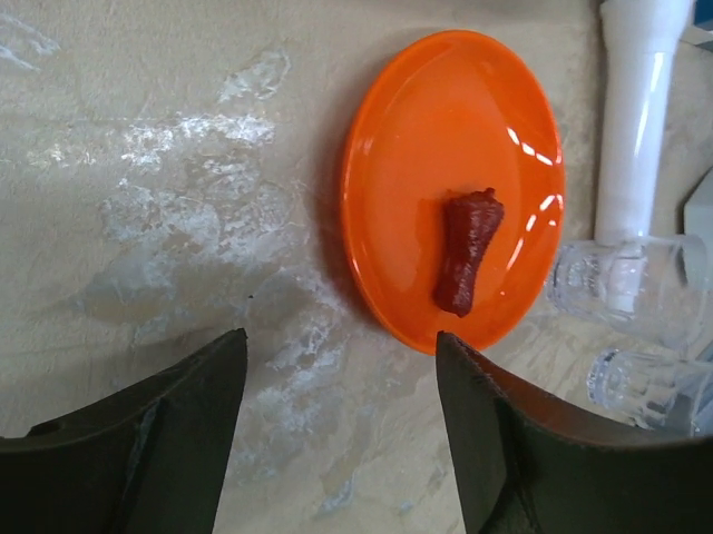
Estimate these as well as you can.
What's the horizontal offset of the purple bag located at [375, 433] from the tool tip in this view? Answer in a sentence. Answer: I can't tell, because I don't see any purple bag.
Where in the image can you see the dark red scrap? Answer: [468, 251]
